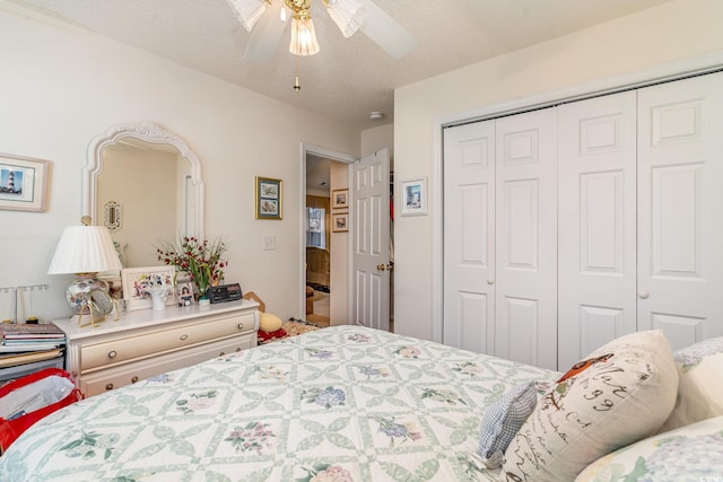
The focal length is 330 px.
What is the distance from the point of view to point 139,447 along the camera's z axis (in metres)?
0.84

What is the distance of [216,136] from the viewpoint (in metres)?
2.71

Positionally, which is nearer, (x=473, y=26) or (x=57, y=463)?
(x=57, y=463)

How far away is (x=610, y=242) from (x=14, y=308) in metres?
3.48

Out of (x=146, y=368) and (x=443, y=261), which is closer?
(x=146, y=368)

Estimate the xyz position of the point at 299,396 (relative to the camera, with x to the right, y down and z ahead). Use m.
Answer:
(-0.21, 0.52, 1.11)

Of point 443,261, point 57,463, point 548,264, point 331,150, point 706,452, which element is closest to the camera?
point 706,452

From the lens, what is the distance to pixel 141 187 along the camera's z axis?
2.34m

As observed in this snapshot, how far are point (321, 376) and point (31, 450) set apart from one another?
0.81 metres

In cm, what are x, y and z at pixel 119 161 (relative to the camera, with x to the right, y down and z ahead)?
(-162, -53, 221)

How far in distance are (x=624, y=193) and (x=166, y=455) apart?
253cm

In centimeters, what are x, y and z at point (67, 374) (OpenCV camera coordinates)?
(-140, 63, 158)

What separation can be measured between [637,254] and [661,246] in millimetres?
116

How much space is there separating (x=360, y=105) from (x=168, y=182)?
1.88m

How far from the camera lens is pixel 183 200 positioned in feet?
8.29

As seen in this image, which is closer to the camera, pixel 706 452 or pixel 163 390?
pixel 706 452

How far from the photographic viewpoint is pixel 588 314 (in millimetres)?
2131

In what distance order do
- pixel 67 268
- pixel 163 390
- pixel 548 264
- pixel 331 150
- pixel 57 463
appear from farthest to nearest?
pixel 331 150 → pixel 548 264 → pixel 67 268 → pixel 163 390 → pixel 57 463

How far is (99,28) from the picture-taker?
2.03 meters

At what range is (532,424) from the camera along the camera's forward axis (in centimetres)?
72

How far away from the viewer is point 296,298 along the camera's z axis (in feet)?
10.9

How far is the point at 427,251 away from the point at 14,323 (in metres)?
2.66

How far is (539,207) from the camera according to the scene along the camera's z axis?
7.57 ft
